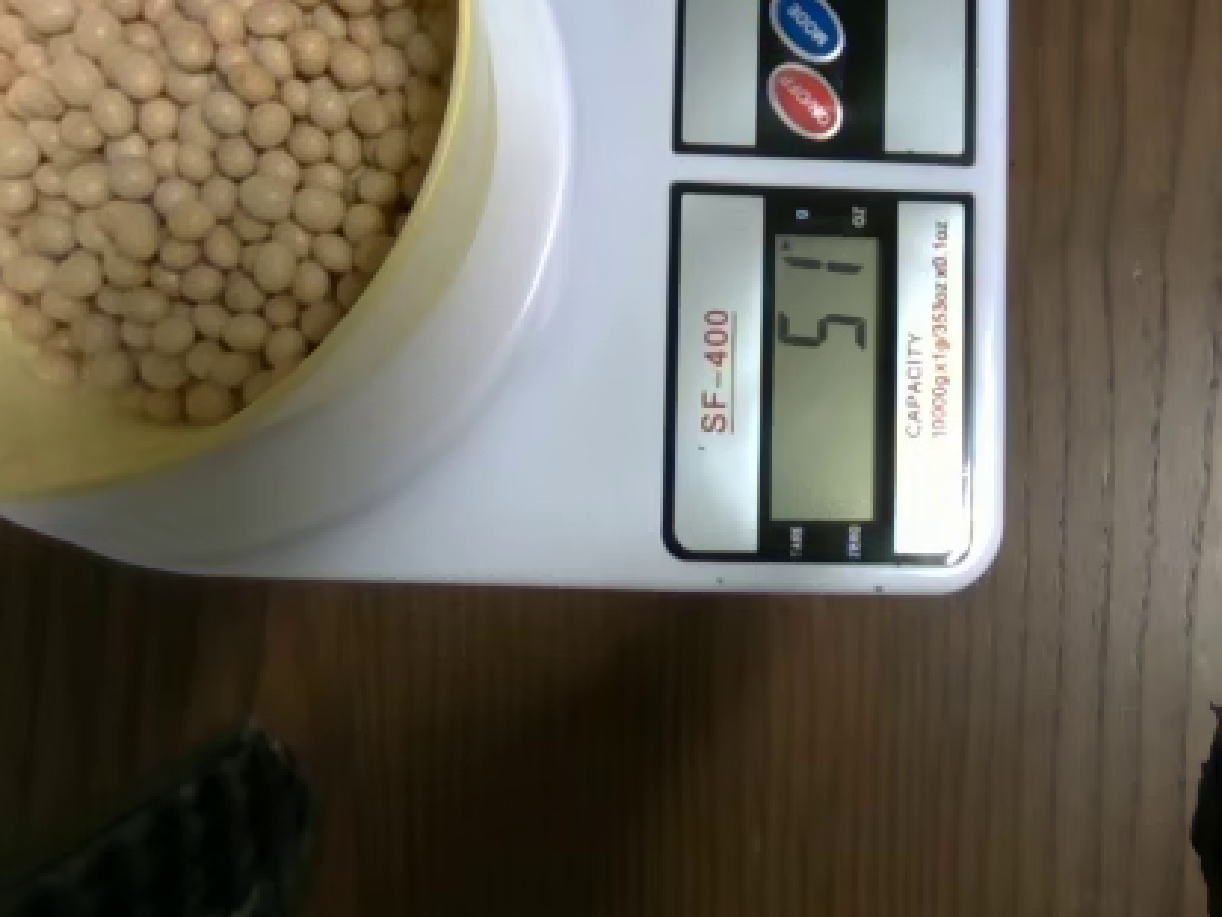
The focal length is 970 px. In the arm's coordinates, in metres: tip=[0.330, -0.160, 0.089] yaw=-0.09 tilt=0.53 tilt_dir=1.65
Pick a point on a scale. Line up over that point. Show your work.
Scale: pixel (684, 403)
Where the gripper would land: (798, 641)
Offset right in the image ~ -0.020 m
Offset up in the image ~ 0.045 m
Image right, in the arm's axes = (cos(yaw), sin(yaw)) = (cos(-0.09), sin(-0.09)) = (0.996, -0.090)
Image up, in the arm's axes = (-sin(yaw), cos(yaw)) = (0.090, 0.996)
Move = offset right * image right + offset up * image up = -0.020 * (0.996, -0.090) + 0.045 * (0.090, 0.996) = (-0.016, 0.047) m
New position = tip + move = (0.330, -0.160) + (-0.016, 0.047) = (0.314, -0.113) m
Distance to move = sqrt((-0.016)**2 + 0.047**2) = 0.050 m
Already lined up (within 0.02 m)? 0.050 >= 0.02, so no
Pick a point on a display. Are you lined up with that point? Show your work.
Display: pixel (824, 264)
Where the gripper would land: (798, 641)
Offset right in the image ~ 0.005 m
Offset up in the image ~ 0.071 m
Image right, in the arm's axes = (cos(yaw), sin(yaw)) = (cos(-0.09), sin(-0.09)) = (0.996, -0.090)
Image up, in the arm's axes = (-sin(yaw), cos(yaw)) = (0.090, 0.996)
Move = offset right * image right + offset up * image up = 0.005 * (0.996, -0.090) + 0.071 * (0.090, 0.996) = (0.011, 0.070) m
New position = tip + move = (0.330, -0.160) + (0.011, 0.070) = (0.341, -0.090) m
Distance to move = sqrt(0.011**2 + 0.070**2) = 0.071 m
Lined up (within 0.02 m)? 0.071 >= 0.02, so no
